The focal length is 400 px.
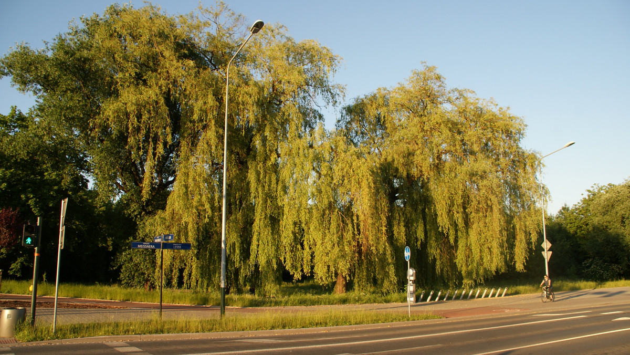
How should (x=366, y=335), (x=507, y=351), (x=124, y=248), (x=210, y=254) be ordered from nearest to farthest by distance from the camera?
(x=507, y=351) < (x=366, y=335) < (x=210, y=254) < (x=124, y=248)

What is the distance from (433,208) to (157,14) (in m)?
19.6

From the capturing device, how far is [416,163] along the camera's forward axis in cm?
2383

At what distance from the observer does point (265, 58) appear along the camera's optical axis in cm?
2250

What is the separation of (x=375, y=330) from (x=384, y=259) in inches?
323

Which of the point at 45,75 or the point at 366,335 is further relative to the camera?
the point at 45,75

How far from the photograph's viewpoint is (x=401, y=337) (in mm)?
11125

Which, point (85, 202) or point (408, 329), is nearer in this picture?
point (408, 329)

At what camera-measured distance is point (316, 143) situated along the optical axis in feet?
68.2

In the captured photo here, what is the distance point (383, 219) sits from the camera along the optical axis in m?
20.9

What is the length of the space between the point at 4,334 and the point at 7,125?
28395 mm

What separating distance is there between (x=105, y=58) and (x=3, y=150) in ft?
36.6

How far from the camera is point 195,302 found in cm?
1856

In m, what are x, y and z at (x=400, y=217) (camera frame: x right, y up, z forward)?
(5.11, -2.41, 23.84)

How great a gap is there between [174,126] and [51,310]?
39.6ft

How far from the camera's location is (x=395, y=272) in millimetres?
22016

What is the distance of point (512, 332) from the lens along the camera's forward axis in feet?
39.1

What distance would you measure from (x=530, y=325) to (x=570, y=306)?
361 inches

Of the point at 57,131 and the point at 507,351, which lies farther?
the point at 57,131

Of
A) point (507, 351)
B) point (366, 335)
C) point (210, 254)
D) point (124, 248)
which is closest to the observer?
point (507, 351)

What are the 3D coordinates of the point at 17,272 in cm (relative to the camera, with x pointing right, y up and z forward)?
(-2010, -644, 2689)

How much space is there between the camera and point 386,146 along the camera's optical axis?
2572cm

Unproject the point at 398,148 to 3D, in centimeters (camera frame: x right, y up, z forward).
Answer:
(506, 176, 2406)
